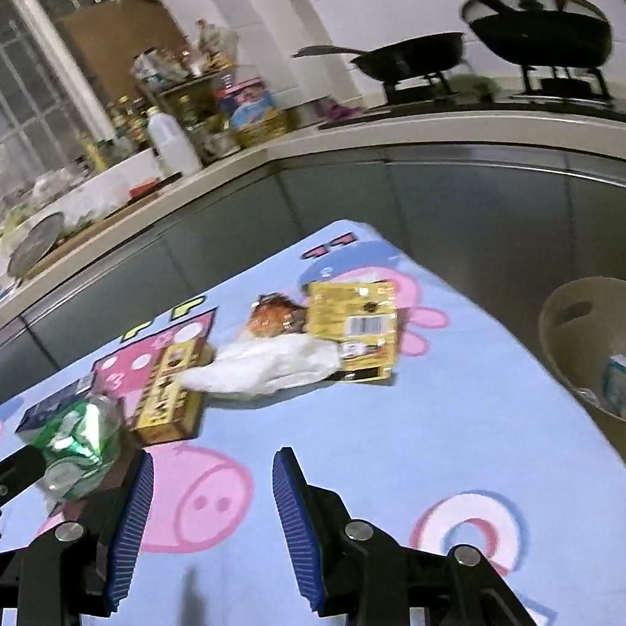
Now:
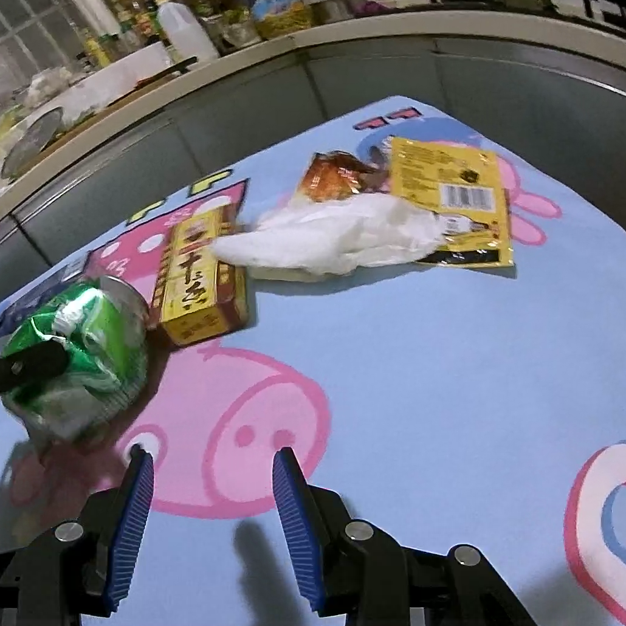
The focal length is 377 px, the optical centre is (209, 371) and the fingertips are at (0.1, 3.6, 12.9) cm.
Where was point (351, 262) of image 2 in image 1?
[273, 386]
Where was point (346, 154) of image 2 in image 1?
[281, 295]
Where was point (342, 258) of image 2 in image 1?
[267, 384]
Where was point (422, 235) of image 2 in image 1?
[326, 361]
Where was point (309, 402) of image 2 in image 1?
[243, 481]
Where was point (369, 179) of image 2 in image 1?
[298, 314]
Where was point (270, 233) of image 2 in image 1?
[219, 367]
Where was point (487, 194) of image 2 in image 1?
[382, 320]
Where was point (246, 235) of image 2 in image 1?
[203, 368]
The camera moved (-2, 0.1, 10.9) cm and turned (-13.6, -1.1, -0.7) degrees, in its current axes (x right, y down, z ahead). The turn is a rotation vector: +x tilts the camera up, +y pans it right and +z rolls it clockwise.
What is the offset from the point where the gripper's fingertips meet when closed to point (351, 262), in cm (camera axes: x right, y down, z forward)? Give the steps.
Same point in image 1: (273, 386)
Lens distortion: too large to triangulate
Depth ≈ 19.4 cm
Right of the camera ≈ 7.9 cm
Down from the camera ≈ -6.1 cm
Offset = (right, down, depth) - fingertips = (7.9, -6.1, 19.4) - (0.1, 3.6, 12.9) = (7.8, -9.7, 6.5) cm
Between the fingers? no
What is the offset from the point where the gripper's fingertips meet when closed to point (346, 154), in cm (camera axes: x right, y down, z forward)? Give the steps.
Same point in image 1: (281, 295)
Lens distortion: too large to triangulate
Depth ≈ 23.6 cm
Right of the camera ≈ 10.3 cm
Down from the camera ≈ -16.4 cm
Offset = (right, down, depth) - fingertips = (10.3, -16.4, 23.6) - (0.1, 3.6, 12.9) = (10.2, -20.0, 10.7) cm
Between the fingers? no
